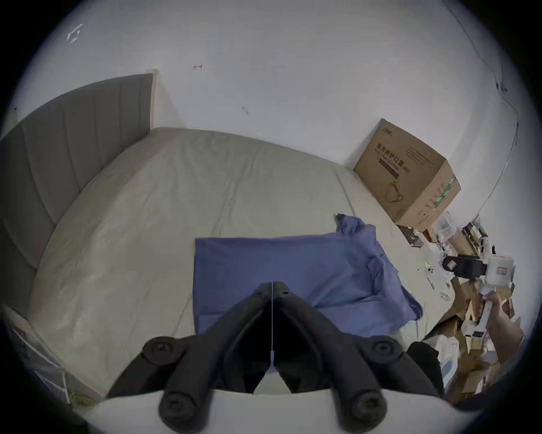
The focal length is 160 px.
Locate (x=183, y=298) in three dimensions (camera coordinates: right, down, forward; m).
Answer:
(-0.171, 0.159, 0.259)

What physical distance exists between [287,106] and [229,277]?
37.59 inches

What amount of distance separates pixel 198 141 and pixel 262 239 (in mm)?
656

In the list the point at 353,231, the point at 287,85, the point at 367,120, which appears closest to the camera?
the point at 353,231

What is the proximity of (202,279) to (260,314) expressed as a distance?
27.1 centimetres

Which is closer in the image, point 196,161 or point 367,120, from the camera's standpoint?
point 196,161

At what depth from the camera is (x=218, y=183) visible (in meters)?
0.528

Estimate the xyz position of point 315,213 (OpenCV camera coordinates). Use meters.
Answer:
(0.160, -0.015, 0.571)

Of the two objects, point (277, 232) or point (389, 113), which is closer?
point (277, 232)

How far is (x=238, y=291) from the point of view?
0.999ft

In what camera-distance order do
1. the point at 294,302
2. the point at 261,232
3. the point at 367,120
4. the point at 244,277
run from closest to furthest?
the point at 294,302
the point at 244,277
the point at 261,232
the point at 367,120

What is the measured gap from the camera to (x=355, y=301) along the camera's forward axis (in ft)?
1.160

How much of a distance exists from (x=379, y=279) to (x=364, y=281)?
5.7 cm

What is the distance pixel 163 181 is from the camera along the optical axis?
458mm

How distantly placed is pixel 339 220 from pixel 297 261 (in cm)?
27.7

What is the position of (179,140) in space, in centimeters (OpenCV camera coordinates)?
(-48.6, -41.4, 70.1)

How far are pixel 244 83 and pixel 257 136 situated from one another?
1.153 ft

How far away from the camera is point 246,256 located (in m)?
0.368

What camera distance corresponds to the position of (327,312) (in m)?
0.314

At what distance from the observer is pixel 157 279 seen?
26.1 centimetres

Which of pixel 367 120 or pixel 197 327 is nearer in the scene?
pixel 197 327

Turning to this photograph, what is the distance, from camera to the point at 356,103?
0.791 meters

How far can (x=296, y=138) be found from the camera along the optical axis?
978 millimetres
